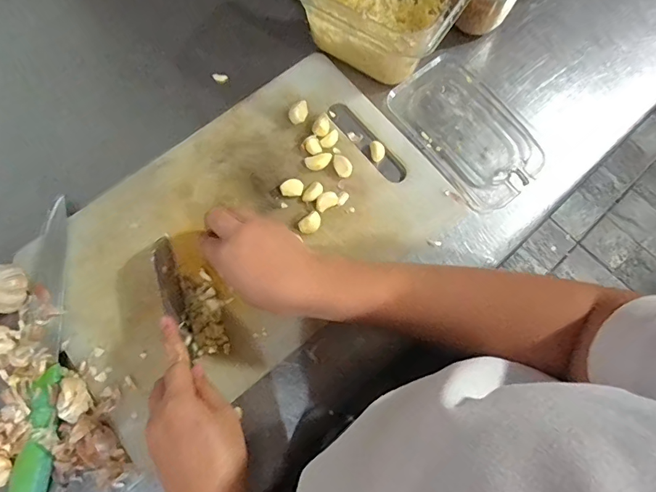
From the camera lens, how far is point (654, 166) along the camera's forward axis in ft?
4.913

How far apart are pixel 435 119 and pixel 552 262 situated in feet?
3.653

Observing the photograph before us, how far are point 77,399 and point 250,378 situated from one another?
15.1cm

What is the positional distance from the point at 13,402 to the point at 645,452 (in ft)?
1.511

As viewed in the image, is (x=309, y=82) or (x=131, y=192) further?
(x=309, y=82)

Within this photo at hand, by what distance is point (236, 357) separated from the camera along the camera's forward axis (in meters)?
0.398

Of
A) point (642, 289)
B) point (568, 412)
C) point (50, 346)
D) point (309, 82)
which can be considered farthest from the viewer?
point (642, 289)

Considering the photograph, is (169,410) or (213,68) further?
(213,68)

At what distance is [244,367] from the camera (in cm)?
39.5

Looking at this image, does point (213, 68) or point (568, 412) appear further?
point (213, 68)

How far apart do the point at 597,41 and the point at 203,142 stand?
47.3 centimetres

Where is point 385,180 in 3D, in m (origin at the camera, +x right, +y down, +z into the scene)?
(0.059, -0.069, 0.456)

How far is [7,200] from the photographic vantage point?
0.478 meters

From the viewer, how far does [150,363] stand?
398 millimetres

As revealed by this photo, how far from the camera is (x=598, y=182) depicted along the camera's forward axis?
145.5cm

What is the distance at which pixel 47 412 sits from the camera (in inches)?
14.64

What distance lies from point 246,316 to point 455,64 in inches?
14.13

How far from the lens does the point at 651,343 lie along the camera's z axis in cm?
24.8

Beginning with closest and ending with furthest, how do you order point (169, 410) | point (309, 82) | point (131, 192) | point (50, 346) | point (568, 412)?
point (568, 412) < point (169, 410) < point (50, 346) < point (131, 192) < point (309, 82)

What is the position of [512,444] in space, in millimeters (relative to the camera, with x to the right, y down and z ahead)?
(79, 85, 188)

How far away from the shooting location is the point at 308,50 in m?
0.495

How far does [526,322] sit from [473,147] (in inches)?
8.77

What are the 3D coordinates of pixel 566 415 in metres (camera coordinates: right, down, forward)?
(0.104, 0.074, 0.192)
